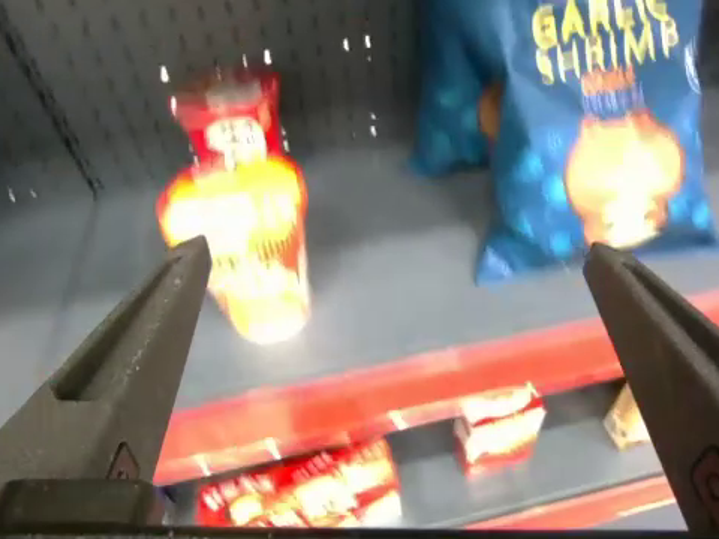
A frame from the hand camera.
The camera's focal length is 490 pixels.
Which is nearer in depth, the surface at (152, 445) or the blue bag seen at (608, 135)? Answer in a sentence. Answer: Looking at the surface at (152, 445) and the blue bag seen at (608, 135), the camera sits closer to the surface at (152, 445).
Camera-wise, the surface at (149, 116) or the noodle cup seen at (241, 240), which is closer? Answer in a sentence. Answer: Comparing the surface at (149, 116) and the noodle cup seen at (241, 240), the smaller distance from the camera belongs to the noodle cup seen at (241, 240).
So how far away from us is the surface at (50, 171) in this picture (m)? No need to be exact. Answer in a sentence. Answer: The surface at (50, 171) is at a depth of 0.52m.
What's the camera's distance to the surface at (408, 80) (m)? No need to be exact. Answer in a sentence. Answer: In camera coordinates, the surface at (408, 80) has a depth of 0.54m.
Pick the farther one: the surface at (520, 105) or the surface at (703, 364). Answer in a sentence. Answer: Comparing the surface at (703, 364) and the surface at (520, 105), the more distant object is the surface at (520, 105).
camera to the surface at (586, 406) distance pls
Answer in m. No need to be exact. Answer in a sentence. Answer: The z-distance from the camera to the surface at (586, 406) is 0.76m.
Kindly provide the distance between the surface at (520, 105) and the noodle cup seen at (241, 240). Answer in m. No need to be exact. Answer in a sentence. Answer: The estimated distance from the noodle cup seen at (241, 240) to the surface at (520, 105) is 0.22m.
